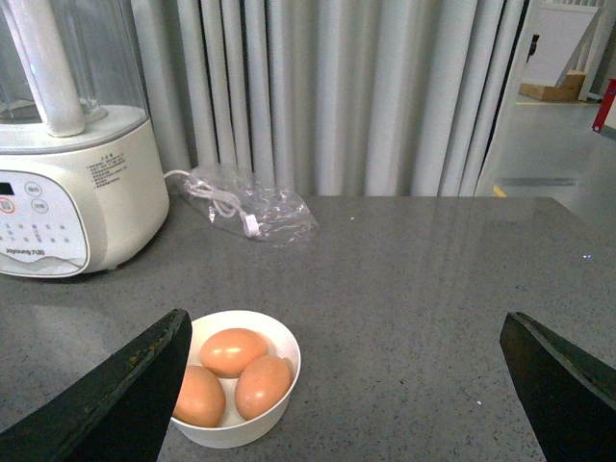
Q1. I need to know whether the bowl at (234,432) is less than 50 centimeters from the hand's fingertips. (yes/no)
A1. yes

